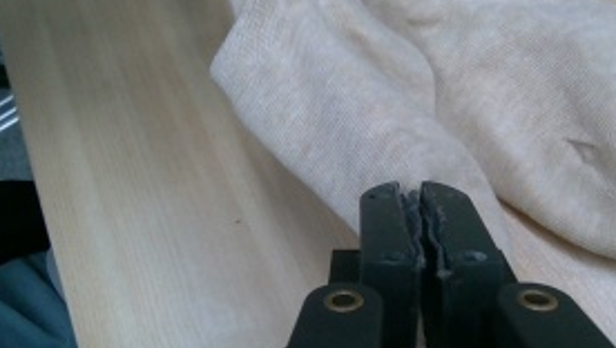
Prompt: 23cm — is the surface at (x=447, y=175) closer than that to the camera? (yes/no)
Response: Yes.

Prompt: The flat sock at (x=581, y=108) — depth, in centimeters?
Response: 15.8

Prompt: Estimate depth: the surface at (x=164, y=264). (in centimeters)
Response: 19.4

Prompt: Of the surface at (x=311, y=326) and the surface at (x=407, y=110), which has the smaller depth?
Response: surface at (x=311, y=326)

